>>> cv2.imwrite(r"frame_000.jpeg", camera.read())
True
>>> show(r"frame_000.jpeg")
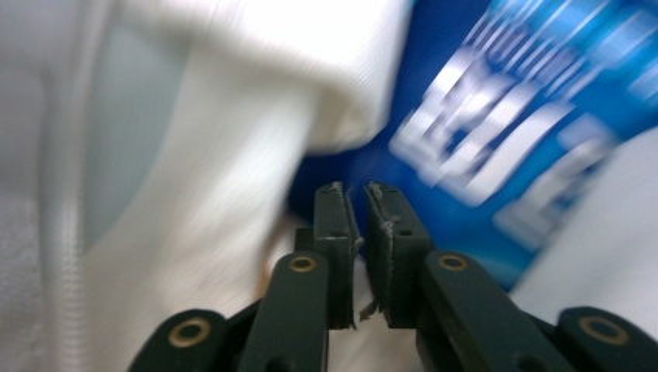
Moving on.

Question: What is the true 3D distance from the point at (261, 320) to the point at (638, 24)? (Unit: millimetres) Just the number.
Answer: 132

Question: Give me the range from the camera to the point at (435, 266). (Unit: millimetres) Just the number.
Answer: 67

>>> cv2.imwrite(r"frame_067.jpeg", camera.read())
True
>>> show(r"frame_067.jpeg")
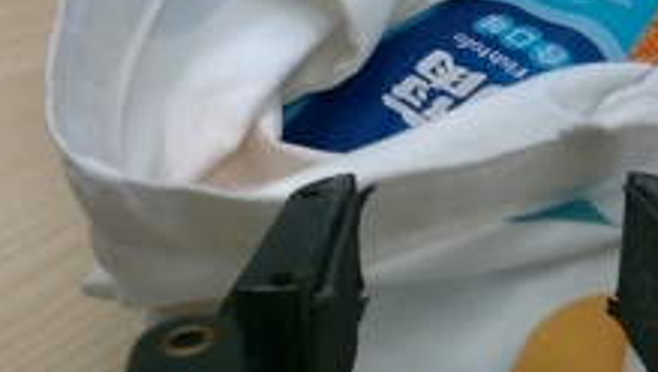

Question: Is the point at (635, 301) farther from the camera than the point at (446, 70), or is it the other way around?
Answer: point at (446, 70)

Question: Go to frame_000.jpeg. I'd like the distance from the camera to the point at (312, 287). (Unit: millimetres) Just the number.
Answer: 63

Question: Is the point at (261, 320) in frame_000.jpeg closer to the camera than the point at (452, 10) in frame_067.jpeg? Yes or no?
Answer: Yes

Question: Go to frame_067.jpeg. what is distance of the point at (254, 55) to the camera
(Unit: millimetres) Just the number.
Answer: 240

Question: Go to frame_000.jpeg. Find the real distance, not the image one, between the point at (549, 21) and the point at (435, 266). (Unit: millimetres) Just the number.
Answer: 93

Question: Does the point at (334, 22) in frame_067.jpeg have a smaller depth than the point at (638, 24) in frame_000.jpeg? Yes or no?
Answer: No

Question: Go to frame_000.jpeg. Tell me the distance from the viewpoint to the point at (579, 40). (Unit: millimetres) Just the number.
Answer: 105

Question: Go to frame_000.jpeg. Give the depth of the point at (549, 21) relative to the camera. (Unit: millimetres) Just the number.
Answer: 106

